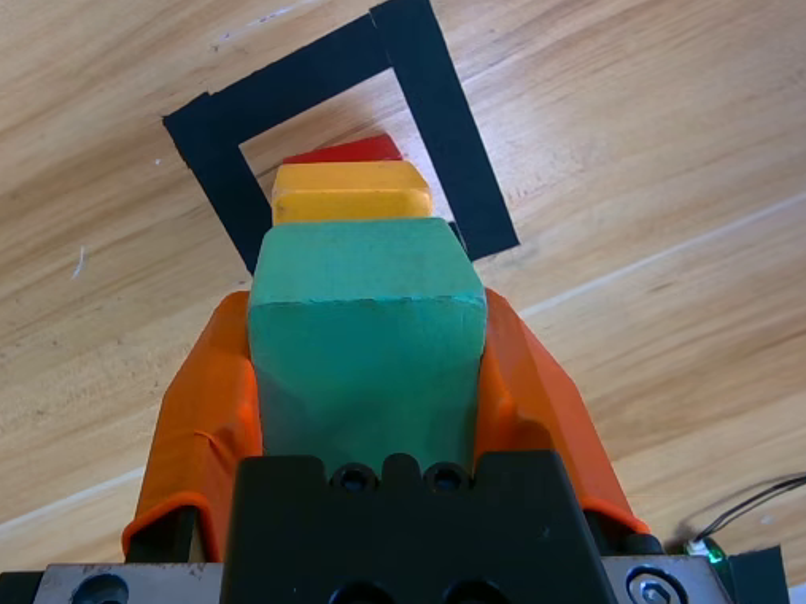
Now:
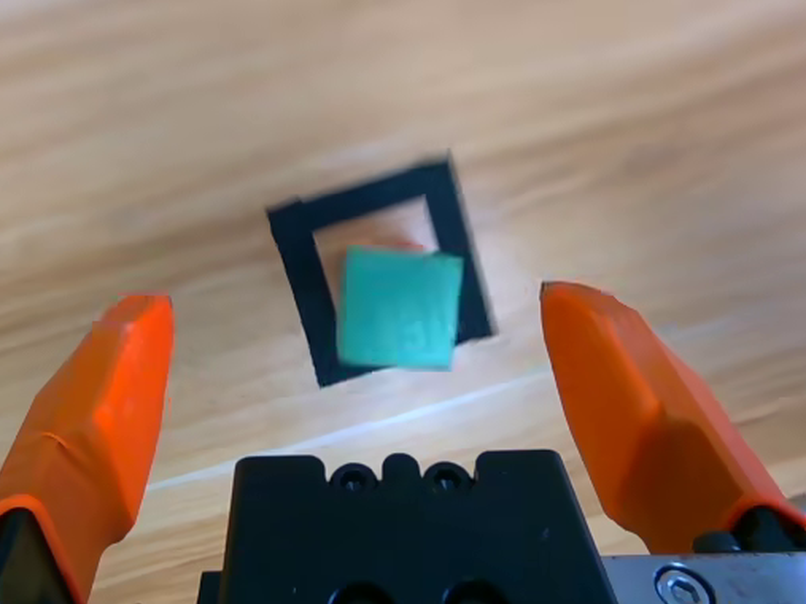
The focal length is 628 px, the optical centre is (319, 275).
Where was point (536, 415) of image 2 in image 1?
[578, 341]
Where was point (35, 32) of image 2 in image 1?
out of view
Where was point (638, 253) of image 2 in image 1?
[719, 97]
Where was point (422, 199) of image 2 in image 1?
[388, 74]
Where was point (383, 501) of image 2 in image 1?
on the gripper
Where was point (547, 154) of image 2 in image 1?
out of view
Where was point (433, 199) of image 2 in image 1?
[405, 70]
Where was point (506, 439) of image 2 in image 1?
hidden
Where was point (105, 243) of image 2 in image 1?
out of view
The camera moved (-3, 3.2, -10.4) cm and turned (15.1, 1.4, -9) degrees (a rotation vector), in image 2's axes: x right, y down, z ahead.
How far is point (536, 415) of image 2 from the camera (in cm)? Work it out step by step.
Match in image 1: (578, 341)
Lens distortion: small
Without the rotation = (578, 341) rotated by (-15.1, -1.4, 9) degrees = (551, 558)
Shift in y = 558 - 415 = 143 px
Pixels from centre = 558 - 275 = 283 px
Depth = (focal length * move down - pixels from centre * move ahead) / shift = (628 * 3.2 - 283 * (-10.4)) / 143 = (2009.6 - (-2943.2)) / 143 = 4952.8 / 143 = 34.6 cm
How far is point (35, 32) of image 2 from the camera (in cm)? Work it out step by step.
Match in image 1: out of view, so can't triangulate
Depth by eye: about 33.0 cm
